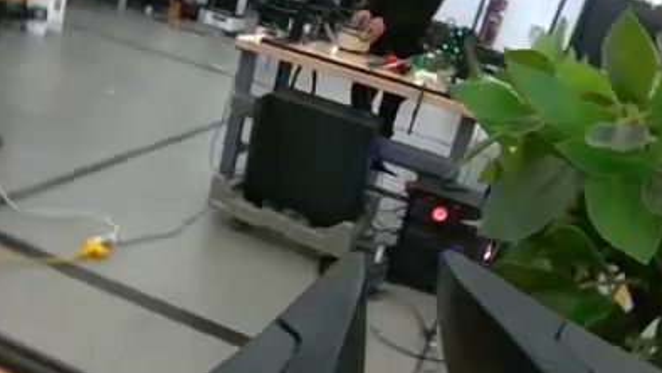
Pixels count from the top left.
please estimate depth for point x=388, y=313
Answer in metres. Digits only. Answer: 2.28
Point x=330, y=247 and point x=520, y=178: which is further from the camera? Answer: point x=330, y=247
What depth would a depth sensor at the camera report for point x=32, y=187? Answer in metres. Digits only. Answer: 2.51
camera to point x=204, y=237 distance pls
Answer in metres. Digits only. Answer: 2.47
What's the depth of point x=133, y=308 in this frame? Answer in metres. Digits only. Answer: 1.92
